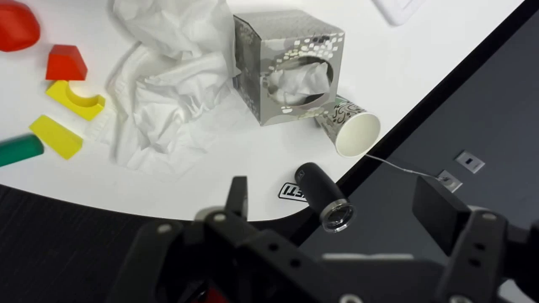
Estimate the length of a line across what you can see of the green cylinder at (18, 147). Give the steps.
True span ≈ 3.0 cm
Edge pixels: (16, 138), (22, 159)
Span in pixels = √((22 - 16)² + (159 - 138)²) = 22 px
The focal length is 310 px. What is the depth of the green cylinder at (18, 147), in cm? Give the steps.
Distance = focal length × true span / span in pixels = 310 × 3.0 / 22 = 42.3 cm
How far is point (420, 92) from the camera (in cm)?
69.3
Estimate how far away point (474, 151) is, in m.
1.58
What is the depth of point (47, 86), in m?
0.40
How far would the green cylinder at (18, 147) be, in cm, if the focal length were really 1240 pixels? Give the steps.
Distance = focal length × true span / span in pixels = 1240 × 3.0 / 22 = 169.1 cm
